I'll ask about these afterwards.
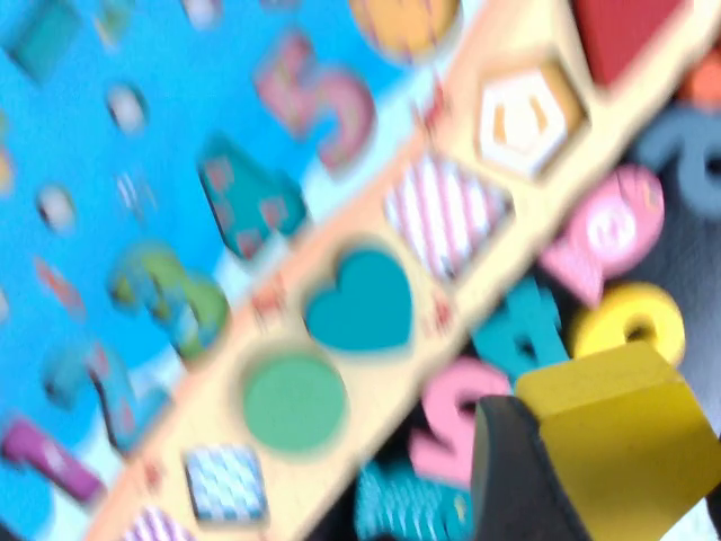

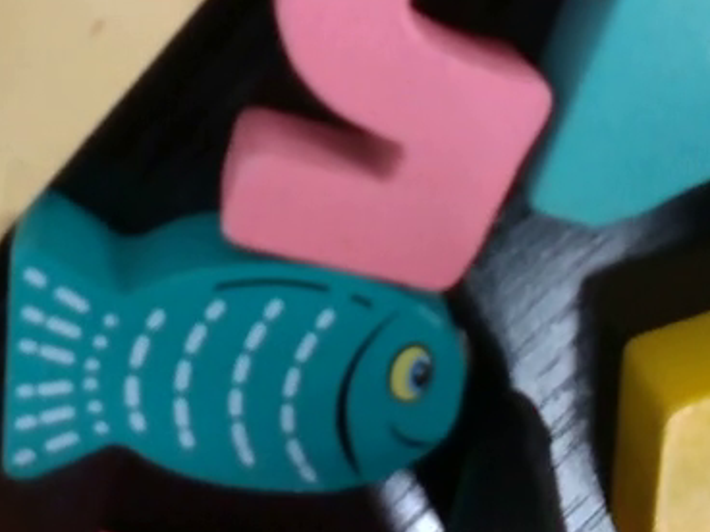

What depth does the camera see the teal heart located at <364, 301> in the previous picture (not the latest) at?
21.2 cm.
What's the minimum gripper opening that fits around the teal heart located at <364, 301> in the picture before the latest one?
Approximately 3.2 cm.
